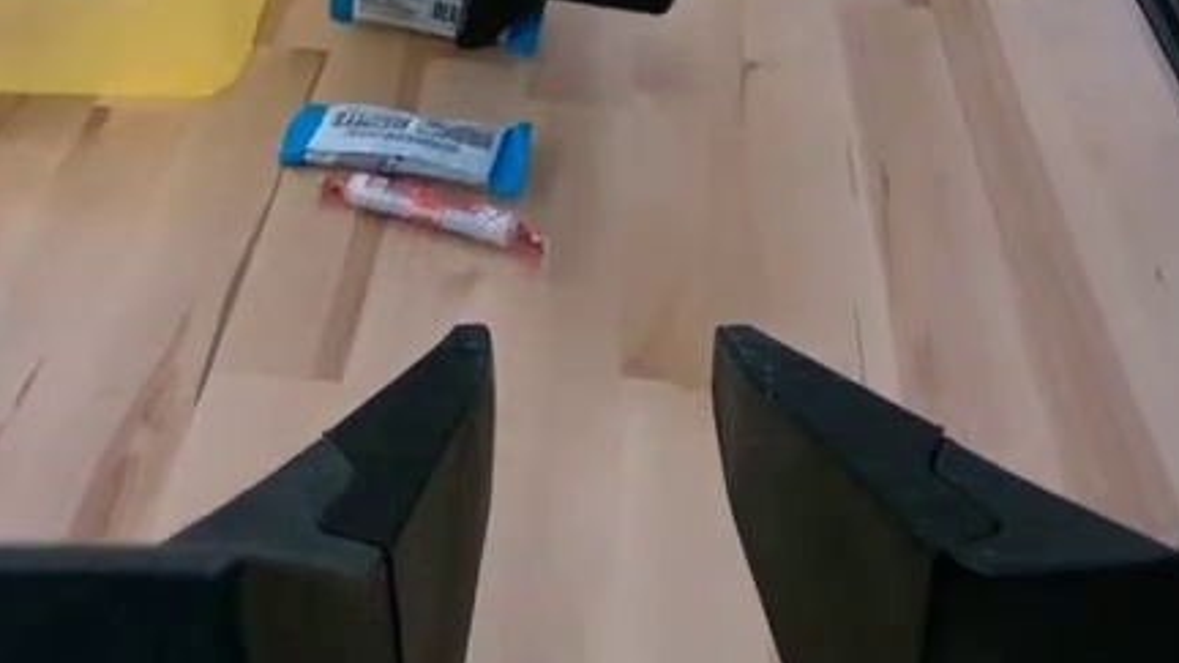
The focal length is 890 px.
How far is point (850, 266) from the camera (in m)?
0.310
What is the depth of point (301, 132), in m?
0.340
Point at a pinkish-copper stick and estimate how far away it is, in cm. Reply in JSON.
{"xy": [440, 219], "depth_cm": 31.6}
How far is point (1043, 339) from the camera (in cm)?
29.1
